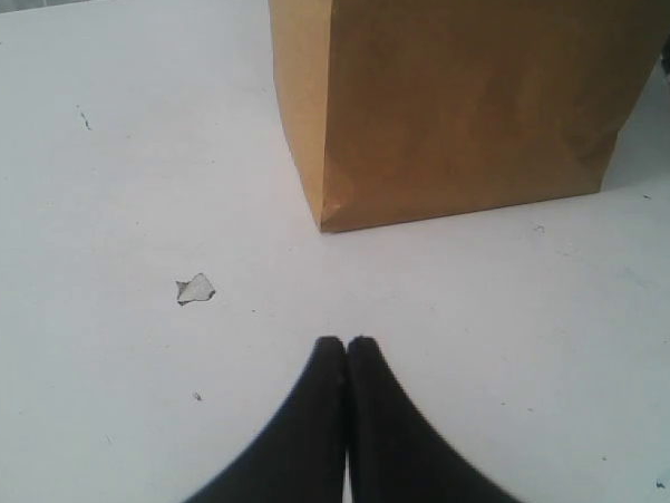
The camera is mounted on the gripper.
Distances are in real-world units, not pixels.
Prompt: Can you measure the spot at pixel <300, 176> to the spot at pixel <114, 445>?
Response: I'd say 20.8 centimetres.

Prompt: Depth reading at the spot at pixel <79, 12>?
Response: Close to 58.8 centimetres.

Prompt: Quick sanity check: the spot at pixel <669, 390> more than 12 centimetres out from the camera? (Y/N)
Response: Y.

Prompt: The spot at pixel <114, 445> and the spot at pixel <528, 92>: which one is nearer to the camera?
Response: The spot at pixel <114, 445> is closest.

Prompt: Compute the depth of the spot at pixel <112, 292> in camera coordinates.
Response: I'd estimate 30.4 centimetres.

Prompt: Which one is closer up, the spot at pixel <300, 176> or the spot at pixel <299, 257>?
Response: That would be the spot at pixel <299, 257>.

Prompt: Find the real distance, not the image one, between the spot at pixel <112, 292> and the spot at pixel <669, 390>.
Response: 28.8 centimetres

